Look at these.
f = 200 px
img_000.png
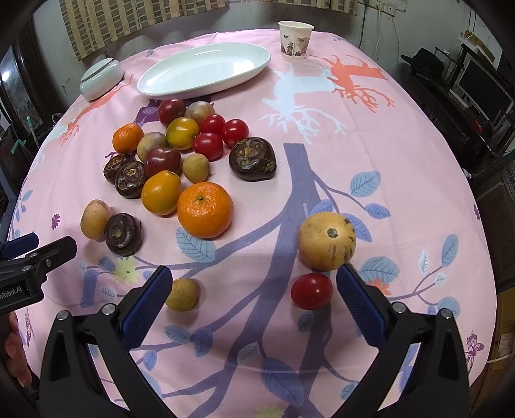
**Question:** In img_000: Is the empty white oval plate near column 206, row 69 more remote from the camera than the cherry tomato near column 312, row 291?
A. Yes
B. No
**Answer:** A

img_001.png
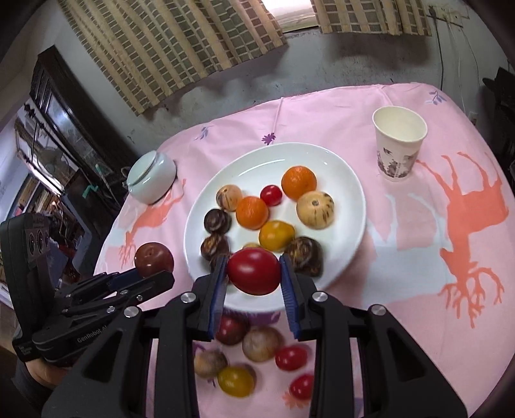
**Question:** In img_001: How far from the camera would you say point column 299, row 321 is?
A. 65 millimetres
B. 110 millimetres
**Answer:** A

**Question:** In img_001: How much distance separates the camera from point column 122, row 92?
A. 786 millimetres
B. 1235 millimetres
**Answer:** A

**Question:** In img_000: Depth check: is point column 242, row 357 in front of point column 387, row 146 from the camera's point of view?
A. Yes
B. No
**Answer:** A

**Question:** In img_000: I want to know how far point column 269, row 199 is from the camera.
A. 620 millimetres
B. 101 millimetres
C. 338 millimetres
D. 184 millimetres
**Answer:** D

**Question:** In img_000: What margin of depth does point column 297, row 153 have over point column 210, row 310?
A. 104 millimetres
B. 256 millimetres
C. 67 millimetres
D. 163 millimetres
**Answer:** C

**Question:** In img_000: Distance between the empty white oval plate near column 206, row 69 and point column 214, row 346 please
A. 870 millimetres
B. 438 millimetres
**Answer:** B

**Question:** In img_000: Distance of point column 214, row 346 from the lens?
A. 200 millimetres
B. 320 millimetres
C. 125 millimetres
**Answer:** C

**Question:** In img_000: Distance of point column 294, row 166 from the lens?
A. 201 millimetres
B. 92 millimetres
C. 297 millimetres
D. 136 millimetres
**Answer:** A

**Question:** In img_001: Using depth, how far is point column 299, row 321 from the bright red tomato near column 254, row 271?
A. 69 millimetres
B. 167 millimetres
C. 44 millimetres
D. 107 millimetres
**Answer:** C

